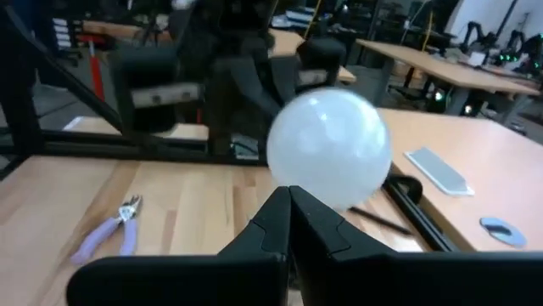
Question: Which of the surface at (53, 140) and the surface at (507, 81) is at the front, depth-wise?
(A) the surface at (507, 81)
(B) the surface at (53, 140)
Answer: B

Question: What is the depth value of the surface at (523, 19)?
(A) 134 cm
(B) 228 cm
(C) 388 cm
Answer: C

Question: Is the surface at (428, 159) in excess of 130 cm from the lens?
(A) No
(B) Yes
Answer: A

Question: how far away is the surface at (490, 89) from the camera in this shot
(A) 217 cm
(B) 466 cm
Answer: A

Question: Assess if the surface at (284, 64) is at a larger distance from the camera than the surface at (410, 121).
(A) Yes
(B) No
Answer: B

